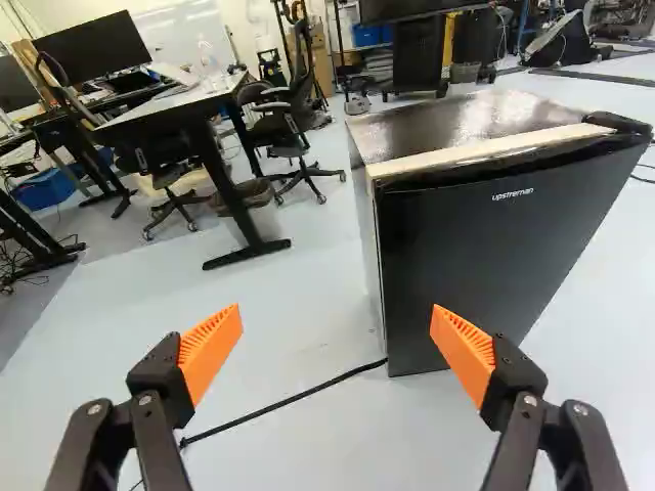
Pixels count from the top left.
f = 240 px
What depth would a depth sensor at the camera report for the spot at pixel (135, 207)? Don't use digits.

Two hundred thirty-four centimetres

Assess if the spot at pixel (597, 118) is at a larger distance from the camera than the spot at pixel (527, 40).

Nope

I want the one farther from the camera, the spot at pixel (126, 331) or the spot at pixel (572, 309).

The spot at pixel (126, 331)

Tell me the distance from the viewpoint to the spot at pixel (575, 367). Don't use digits.

Eighty centimetres

20 centimetres: is the spot at pixel (585, 179) farther than that from the camera?

Yep

What is the Euclidean distance between the spot at pixel (527, 40) and the spot at pixel (585, 179)? Don't use digits.

Six hundred forty-eight centimetres

If you stretched a string from the spot at pixel (126, 331) straight to the spot at pixel (597, 118), how long would it be? Don't use digits.

One hundred seventy-six centimetres

